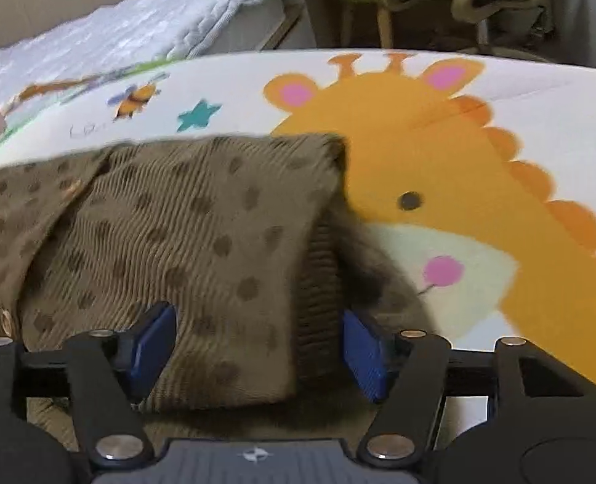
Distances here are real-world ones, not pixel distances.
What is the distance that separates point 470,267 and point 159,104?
34.1 centimetres

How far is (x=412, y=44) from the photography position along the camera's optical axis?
63.00 inches

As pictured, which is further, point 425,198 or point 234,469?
point 425,198

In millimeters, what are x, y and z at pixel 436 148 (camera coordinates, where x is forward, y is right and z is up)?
(276, 87, 57)

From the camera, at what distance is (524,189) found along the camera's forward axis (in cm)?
22.6

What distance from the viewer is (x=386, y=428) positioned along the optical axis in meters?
0.065

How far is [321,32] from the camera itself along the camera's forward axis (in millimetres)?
1516

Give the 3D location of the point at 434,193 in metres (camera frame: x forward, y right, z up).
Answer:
(0.247, 0.076, 0.026)

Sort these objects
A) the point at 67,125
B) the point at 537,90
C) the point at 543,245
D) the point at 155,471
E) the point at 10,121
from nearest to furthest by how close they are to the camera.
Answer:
the point at 155,471
the point at 543,245
the point at 537,90
the point at 67,125
the point at 10,121

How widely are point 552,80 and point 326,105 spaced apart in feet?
0.595

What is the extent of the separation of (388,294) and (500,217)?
0.095 metres

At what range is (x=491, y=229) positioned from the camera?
214mm

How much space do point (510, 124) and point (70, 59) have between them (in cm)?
93.7

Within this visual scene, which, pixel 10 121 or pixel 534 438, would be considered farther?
pixel 10 121

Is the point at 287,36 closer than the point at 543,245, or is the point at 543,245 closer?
the point at 543,245

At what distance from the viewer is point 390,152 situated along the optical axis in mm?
286

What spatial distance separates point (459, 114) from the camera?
0.291m

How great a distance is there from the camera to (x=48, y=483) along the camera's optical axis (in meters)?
0.046

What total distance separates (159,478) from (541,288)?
0.179m

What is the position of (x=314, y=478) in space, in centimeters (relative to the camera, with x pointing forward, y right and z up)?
(5.4, 0.3, -3.1)

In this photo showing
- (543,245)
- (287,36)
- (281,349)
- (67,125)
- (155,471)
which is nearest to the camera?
(155,471)

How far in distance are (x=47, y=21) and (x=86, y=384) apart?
2.000 metres

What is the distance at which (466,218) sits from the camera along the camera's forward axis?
8.88 inches
